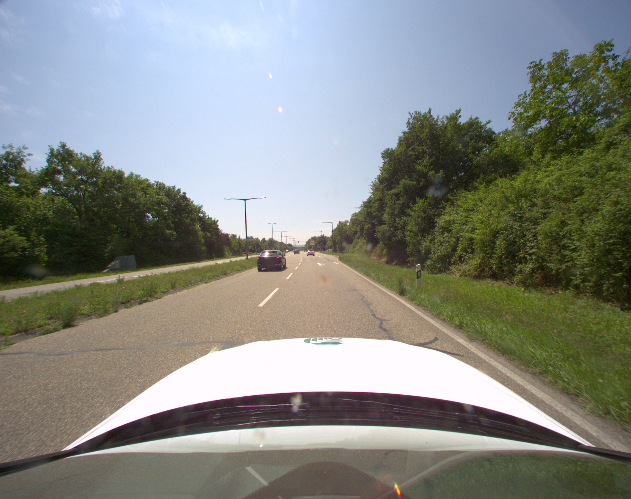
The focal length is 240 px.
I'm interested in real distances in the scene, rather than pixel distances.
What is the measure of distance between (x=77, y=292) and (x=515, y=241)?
15.5m

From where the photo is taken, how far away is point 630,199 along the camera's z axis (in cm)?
509

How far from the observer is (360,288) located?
8833 millimetres

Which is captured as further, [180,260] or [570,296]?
[180,260]

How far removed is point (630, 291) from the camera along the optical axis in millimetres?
5487

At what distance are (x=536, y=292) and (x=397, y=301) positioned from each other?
14.3ft

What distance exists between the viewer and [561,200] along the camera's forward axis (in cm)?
792

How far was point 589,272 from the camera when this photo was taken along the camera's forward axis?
6.07 m

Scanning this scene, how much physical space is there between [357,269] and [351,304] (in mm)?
9950

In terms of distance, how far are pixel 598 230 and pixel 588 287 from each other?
143 cm

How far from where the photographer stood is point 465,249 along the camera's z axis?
12376 millimetres

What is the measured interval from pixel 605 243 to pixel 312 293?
7547mm

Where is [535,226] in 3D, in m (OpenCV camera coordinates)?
(6.62, -0.66, 7.23)

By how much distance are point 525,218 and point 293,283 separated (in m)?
9.32

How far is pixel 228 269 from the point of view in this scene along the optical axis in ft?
52.5

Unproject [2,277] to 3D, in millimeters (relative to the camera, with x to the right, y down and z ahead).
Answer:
(-22029, 2003, 16406)

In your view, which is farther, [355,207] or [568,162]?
[355,207]

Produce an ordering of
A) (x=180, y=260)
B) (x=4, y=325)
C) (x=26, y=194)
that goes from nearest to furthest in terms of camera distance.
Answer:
(x=4, y=325), (x=26, y=194), (x=180, y=260)

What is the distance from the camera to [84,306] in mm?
5391

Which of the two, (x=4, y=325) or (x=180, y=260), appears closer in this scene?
(x=4, y=325)

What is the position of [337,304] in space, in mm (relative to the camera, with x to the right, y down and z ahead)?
(471, 1514, 6432)

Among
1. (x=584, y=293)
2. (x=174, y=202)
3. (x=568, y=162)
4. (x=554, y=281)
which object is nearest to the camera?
(x=568, y=162)

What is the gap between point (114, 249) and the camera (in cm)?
2509
